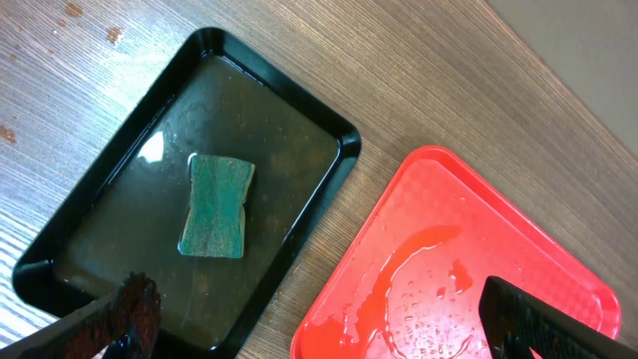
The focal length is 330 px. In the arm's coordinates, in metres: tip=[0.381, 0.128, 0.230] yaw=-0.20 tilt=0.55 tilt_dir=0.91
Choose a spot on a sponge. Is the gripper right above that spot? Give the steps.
Sponge: at (220, 174)
Spot straight below the gripper: (255, 220)
Gap right in the picture ≈ -0.034 m
Gap up in the picture ≈ 0.045 m
Picture right, in the arm's axes = (cos(yaw), sin(yaw)) = (cos(-0.20), sin(-0.20)) = (0.980, -0.199)
Picture up, in the arm's axes = (-sin(yaw), cos(yaw)) = (0.199, 0.980)
Move = gap right × picture right + gap up × picture up = -0.034 × (0.980, -0.199) + 0.045 × (0.199, 0.980) = (-0.024, 0.051) m
Target = tip + move = (0.381, 0.128) + (-0.024, 0.051) = (0.357, 0.179) m
Length of the move = √((-0.024)² + 0.051²) = 0.056 m
Lined up (within 0.02 m)? 0.056 ≥ 0.02, so no
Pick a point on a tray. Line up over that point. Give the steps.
Tray: at (222, 108)
Spot straight below the gripper: (255, 220)
Gap right in the picture ≈ -0.034 m
Gap up in the picture ≈ 0.112 m
Picture right, in the arm's axes = (cos(yaw), sin(yaw)) = (cos(-0.20), sin(-0.20)) = (0.980, -0.199)
Picture up, in the arm's axes = (-sin(yaw), cos(yaw)) = (0.199, 0.980)
Move = gap right × picture right + gap up × picture up = -0.034 × (0.980, -0.199) + 0.112 × (0.199, 0.980) = (-0.011, 0.117) m
Target = tip + move = (0.381, 0.128) + (-0.011, 0.117) = (0.370, 0.245) m
Length of the move = √((-0.011)² + 0.117²) = 0.118 m
Lined up to begin with (within 0.02 m)? 0.118 ≥ 0.02, so no
